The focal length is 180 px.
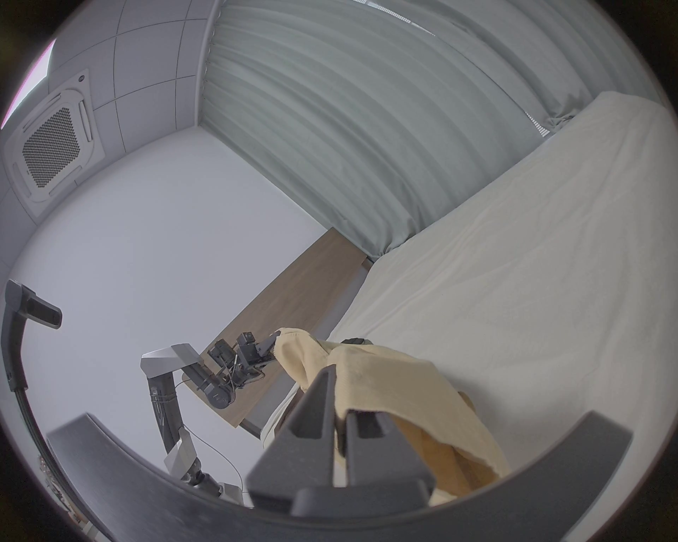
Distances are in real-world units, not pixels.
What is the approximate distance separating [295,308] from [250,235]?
2.119 ft

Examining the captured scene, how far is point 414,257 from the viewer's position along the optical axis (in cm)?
92.7

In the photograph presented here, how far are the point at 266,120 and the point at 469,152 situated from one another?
144.0 cm

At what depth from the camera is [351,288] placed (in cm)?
138.7

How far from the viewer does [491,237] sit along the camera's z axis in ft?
1.568

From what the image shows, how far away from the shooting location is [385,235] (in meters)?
1.351

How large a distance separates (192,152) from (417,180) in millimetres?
2024

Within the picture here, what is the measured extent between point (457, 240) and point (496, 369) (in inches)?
22.23

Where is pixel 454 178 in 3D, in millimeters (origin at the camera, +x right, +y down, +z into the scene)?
(652, -523, 857)

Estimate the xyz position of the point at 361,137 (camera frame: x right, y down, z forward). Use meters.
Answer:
(0.142, -0.834, 0.976)

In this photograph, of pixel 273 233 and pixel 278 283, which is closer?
pixel 278 283

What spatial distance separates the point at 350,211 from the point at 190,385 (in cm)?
151.8

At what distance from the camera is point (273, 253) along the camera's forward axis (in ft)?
4.229

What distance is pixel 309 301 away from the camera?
1177mm

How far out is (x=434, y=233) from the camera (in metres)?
0.924

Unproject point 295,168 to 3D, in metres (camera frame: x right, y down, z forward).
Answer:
(-0.343, -0.818, 1.323)

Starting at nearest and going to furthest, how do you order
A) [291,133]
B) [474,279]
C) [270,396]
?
[474,279], [270,396], [291,133]

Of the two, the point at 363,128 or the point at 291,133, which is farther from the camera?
the point at 291,133

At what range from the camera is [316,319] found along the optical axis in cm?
114.8

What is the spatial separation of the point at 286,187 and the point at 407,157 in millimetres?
1032

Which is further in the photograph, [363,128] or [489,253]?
[363,128]

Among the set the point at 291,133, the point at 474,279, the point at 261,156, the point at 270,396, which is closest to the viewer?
the point at 474,279

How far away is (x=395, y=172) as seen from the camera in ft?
3.441
